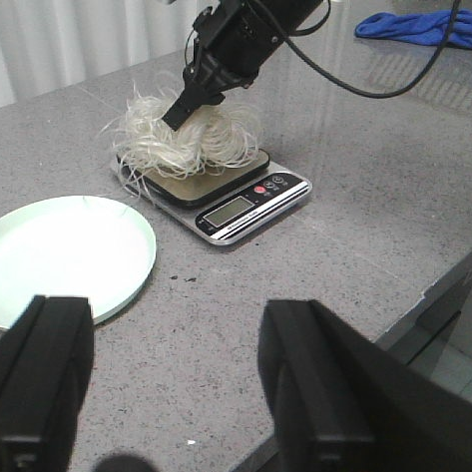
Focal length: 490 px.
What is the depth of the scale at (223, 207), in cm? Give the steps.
True size ≈ 16.0 cm
Opposite edges: (166, 212), (310, 185)
Apparent size = sqrt((310 - 166)^2 + (212 - 185)^2) = 147 px
Depth = focal length * true size / apparent size = 490 * 16.0 / 147 = 53.3 cm
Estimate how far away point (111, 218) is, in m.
0.51
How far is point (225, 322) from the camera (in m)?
0.41
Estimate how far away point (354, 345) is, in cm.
8.9
